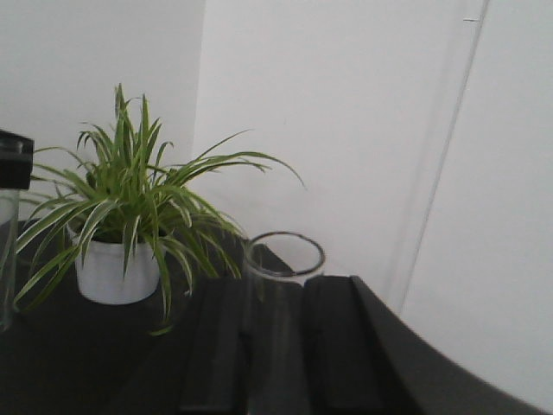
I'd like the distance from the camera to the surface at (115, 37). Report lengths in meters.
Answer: 1.006 m
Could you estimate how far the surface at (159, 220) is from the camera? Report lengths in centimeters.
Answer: 71.3 cm
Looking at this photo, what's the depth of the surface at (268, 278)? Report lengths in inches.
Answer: 4.0 in
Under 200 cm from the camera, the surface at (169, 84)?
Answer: Yes
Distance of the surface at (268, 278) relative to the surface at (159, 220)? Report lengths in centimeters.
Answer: 64.2 cm
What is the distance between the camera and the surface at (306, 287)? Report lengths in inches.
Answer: 4.0 in
